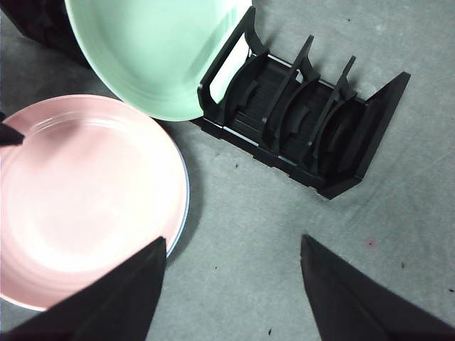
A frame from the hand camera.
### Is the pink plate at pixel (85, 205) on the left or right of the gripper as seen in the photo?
left

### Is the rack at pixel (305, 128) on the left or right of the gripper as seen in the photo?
right

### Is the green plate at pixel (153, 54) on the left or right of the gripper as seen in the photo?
left

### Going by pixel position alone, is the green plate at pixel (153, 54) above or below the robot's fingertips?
above

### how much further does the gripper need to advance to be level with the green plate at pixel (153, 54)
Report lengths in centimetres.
22.2 centimetres

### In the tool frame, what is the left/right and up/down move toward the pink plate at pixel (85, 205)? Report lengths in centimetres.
14.8 centimetres left and 7.8 centimetres down

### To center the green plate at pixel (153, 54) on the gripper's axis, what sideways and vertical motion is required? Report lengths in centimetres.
7.6 centimetres left and 6.4 centimetres up

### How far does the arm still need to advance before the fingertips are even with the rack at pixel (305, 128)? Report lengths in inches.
9.3 inches

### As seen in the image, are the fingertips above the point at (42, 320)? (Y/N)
Y

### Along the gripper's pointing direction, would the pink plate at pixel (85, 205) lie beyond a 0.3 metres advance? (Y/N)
N

